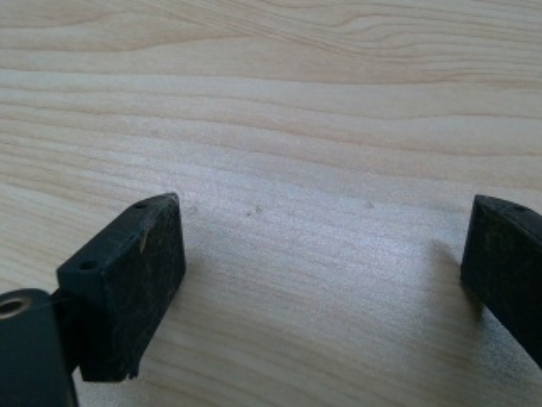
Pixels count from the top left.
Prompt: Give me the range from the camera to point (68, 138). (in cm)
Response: 12.9 centimetres.

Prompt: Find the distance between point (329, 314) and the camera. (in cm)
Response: 10.0 centimetres.

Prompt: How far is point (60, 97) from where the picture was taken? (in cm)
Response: 13.8 centimetres.

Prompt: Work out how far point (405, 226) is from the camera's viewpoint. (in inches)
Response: 4.3 inches.

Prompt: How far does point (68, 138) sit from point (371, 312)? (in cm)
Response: 11.4 centimetres.

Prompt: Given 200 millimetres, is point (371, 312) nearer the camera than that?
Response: Yes.

